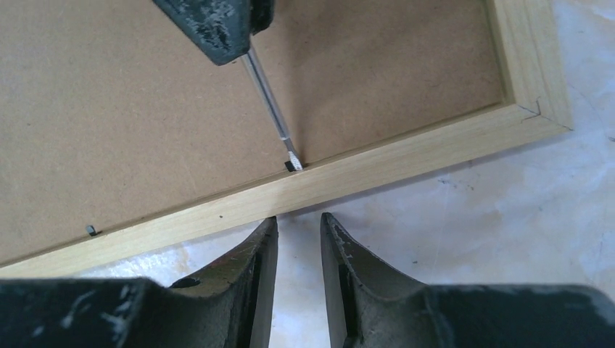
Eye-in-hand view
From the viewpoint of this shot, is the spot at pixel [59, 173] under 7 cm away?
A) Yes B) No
B)
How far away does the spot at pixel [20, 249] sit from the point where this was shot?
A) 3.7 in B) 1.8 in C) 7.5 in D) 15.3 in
C)
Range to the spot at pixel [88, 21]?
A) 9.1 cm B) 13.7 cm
B)
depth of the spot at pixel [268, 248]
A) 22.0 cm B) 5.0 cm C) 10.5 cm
C)
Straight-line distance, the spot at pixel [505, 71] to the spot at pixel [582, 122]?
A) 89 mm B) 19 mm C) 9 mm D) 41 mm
D)
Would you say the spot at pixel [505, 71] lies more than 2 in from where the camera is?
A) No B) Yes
B)
